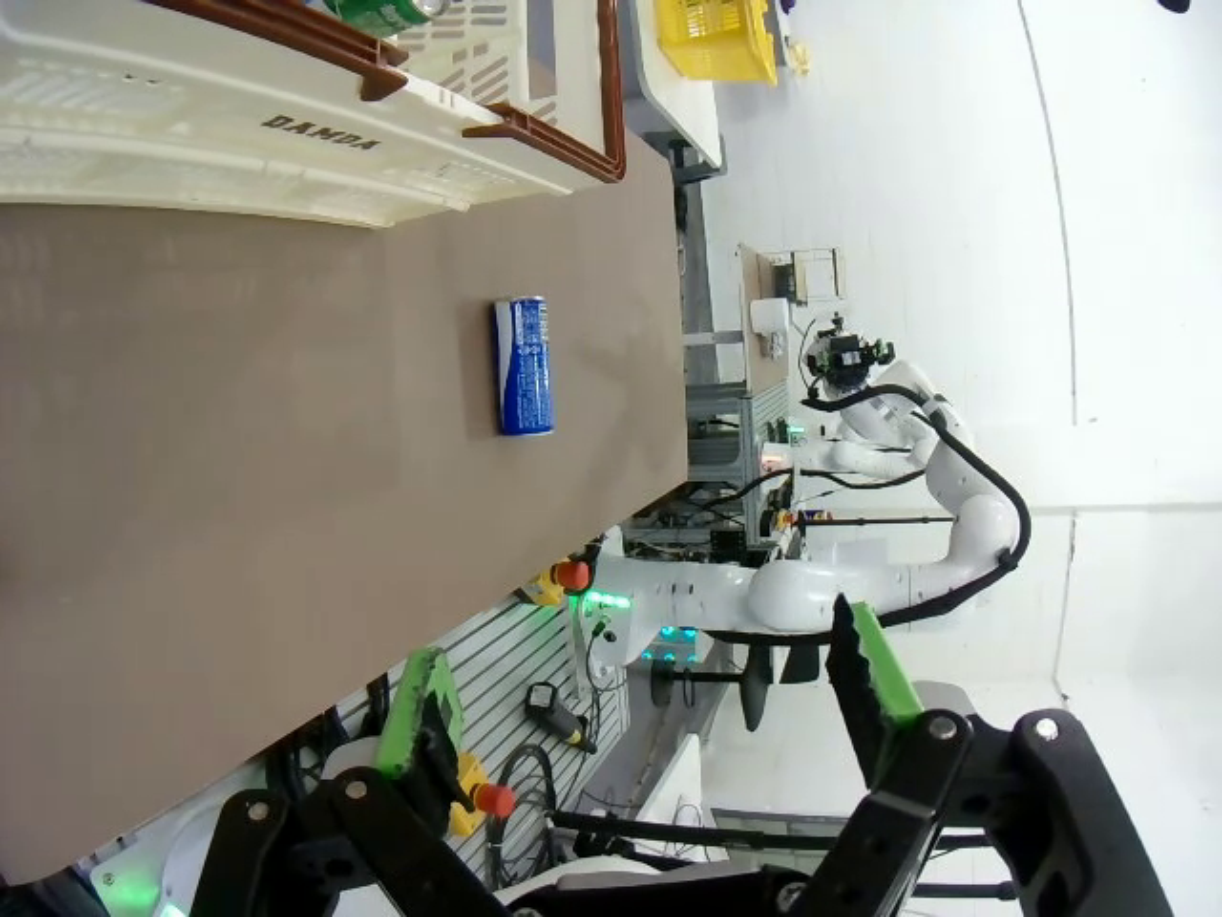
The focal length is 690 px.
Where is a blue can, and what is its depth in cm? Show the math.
Position in the image: (524, 373)
Endpoints: (519, 299), (527, 434)
Size in the image = √((527 − 519)² + (434 − 299)²) = 135 px
Real size ≈ 13.0 cm
Distance from the camera = focal length × real size ÷ size in the image = 690 × 13.0 ÷ 135 = 66.4 cm
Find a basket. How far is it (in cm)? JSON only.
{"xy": [715, 39], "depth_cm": 131.7}
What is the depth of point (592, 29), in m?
0.409
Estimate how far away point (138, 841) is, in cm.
39.1
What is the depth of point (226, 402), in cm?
37.7
